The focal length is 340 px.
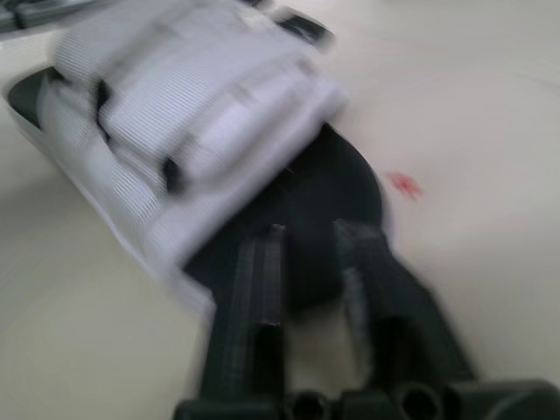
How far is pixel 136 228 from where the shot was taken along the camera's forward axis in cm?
10.4

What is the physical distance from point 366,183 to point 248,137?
1.83 inches

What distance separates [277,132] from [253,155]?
0.050ft

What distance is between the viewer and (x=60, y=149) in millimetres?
129

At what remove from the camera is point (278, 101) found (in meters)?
0.112

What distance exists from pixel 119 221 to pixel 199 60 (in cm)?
6.0

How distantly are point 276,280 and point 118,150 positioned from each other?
0.067 m

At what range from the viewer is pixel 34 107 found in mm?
138

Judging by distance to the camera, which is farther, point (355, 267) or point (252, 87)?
point (252, 87)

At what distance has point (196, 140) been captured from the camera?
3.82 inches

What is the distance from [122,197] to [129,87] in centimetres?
3.7

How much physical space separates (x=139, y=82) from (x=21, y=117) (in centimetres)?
7.5

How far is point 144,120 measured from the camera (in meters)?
0.100

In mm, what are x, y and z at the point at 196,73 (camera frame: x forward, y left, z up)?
(110, 27, 44)

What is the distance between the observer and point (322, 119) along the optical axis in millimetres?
124

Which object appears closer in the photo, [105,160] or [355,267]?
[355,267]

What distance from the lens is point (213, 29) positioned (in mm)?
125

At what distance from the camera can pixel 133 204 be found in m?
0.103

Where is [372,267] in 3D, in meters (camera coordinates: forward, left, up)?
(0.070, -0.019, -0.012)

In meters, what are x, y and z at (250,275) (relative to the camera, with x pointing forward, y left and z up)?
(0.072, 0.006, -0.014)
